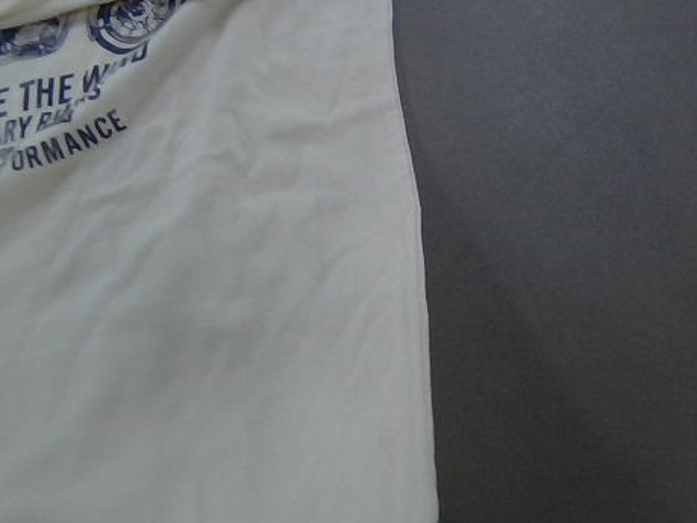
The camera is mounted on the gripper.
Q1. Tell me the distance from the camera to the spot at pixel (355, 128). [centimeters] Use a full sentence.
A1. The picture puts the spot at pixel (355, 128) at a depth of 29.0 centimetres.

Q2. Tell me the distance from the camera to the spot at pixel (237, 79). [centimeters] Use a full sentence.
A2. The picture puts the spot at pixel (237, 79) at a depth of 30.9 centimetres.

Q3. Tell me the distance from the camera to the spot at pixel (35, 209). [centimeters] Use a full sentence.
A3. The picture puts the spot at pixel (35, 209) at a depth of 30.7 centimetres.

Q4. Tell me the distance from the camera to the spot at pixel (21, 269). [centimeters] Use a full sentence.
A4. The picture puts the spot at pixel (21, 269) at a depth of 29.9 centimetres.

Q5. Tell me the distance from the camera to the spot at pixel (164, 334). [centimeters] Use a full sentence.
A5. The picture puts the spot at pixel (164, 334) at a depth of 27.4 centimetres.

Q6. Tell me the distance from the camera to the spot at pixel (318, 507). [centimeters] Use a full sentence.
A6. The picture puts the spot at pixel (318, 507) at a depth of 24.0 centimetres.

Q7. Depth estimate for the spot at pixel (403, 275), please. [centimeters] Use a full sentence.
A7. The picture puts the spot at pixel (403, 275) at a depth of 26.4 centimetres.

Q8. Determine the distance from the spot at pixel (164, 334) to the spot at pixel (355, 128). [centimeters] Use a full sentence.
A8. The spot at pixel (164, 334) and the spot at pixel (355, 128) are 11.3 centimetres apart.

